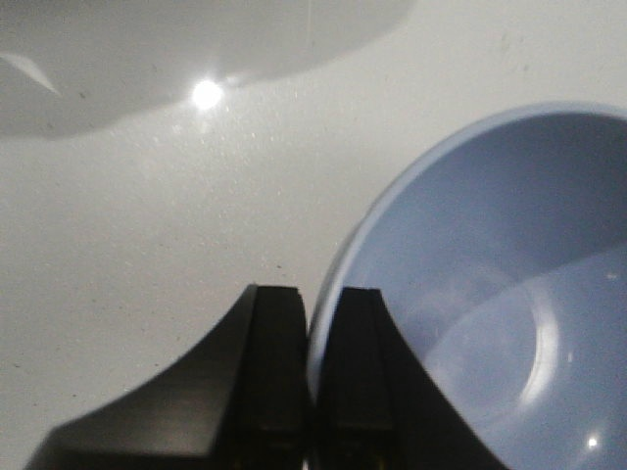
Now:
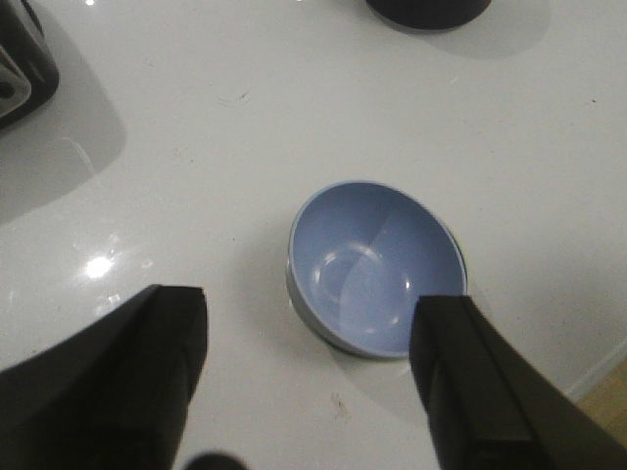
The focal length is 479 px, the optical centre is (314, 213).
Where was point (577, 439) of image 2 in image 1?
on the gripper
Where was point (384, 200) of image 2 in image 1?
out of view
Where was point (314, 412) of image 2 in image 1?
out of view
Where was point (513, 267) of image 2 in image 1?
out of view
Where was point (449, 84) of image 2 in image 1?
out of view
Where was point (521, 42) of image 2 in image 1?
out of view
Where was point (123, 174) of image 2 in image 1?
[399, 70]
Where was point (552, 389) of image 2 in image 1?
on the gripper
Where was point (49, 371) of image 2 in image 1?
on the gripper
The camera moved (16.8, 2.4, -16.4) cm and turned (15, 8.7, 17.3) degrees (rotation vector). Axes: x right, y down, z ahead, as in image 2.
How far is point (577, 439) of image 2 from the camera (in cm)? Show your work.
In image 1: it moves with the camera, so can't triangulate
Estimated depth ≈ 7.0 cm
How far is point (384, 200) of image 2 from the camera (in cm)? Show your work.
In image 1: out of view, so can't triangulate
Estimated depth ≈ 37.9 cm
